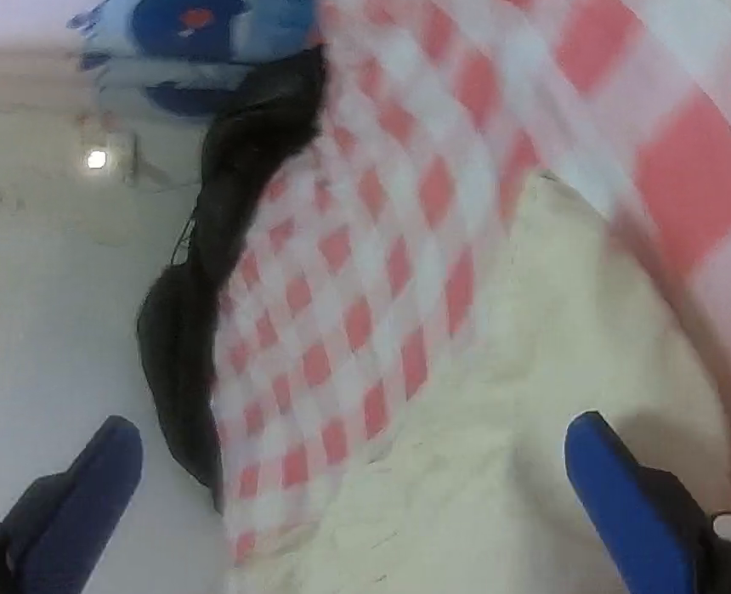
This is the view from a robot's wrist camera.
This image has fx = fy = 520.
Q1. which one closer to camera, the spot at pixel <117, 400> or the spot at pixel <660, 221>? Tell me briefly.
A1. The spot at pixel <660, 221>, I think.

Q2. which one closer to camera, the spot at pixel <515, 3> or the spot at pixel <301, 141>? Tell me briefly.
A2. The spot at pixel <515, 3>, I think.

Q3. which one closer to camera, the spot at pixel <354, 129> or the spot at pixel <195, 573>? Tell me briefly.
A3. The spot at pixel <354, 129>, I think.

Q4. Can you measure the spot at pixel <660, 221> to the spot at pixel <515, 3>? (in cm) Tell me briefly.
A4. Close to 20.1 cm.

Q5. What depth does the camera see the spot at pixel <186, 383> at? (in cm) Tell me briefly.
A5. About 92.7 cm.

